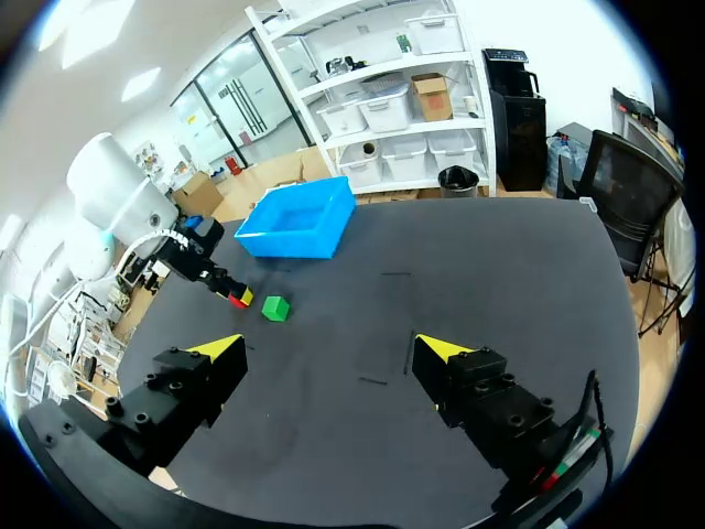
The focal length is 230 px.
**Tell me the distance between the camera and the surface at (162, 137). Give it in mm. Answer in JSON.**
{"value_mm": 2922}

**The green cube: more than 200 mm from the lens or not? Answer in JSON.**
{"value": true}

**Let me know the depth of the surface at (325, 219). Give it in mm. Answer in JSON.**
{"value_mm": 391}

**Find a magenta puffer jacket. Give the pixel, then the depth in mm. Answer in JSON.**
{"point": null, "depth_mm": null}

